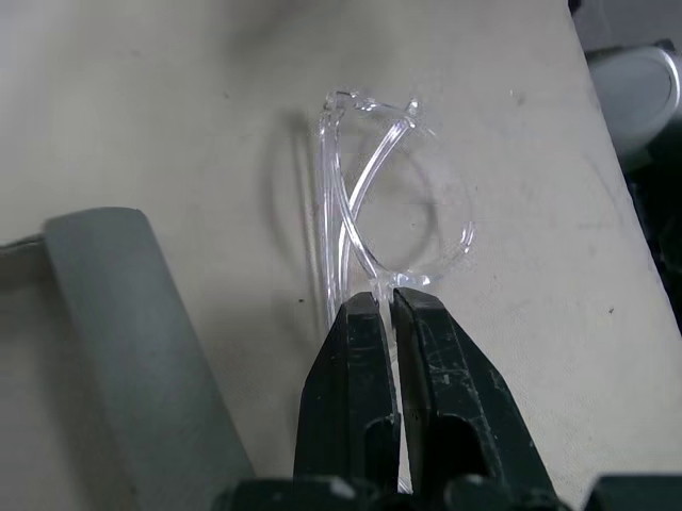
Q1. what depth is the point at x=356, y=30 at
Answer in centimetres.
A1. Somewhere near 14.7 centimetres.

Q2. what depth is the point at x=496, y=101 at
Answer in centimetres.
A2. Somewhere near 15.0 centimetres.

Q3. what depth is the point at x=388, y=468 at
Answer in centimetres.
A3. Somewhere near 6.4 centimetres.

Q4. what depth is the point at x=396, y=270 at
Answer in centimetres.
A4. Somewhere near 13.3 centimetres.

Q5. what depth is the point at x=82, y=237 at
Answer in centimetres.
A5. Somewhere near 9.7 centimetres.

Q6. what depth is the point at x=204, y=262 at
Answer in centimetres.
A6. Somewhere near 12.4 centimetres.

